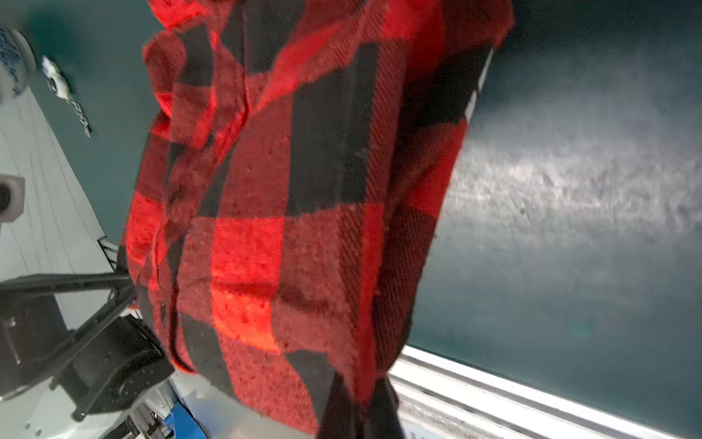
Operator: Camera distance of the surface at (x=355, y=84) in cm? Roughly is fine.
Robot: 9
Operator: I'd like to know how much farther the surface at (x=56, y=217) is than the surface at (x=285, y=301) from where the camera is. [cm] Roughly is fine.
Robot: 50
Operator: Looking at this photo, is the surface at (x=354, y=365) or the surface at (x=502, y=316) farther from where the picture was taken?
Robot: surface at (x=502, y=316)
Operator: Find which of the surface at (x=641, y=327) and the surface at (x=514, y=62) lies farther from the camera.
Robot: surface at (x=641, y=327)
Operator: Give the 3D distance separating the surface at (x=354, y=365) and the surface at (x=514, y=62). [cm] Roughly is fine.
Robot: 14
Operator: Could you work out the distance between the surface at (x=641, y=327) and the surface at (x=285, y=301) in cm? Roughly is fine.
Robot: 18
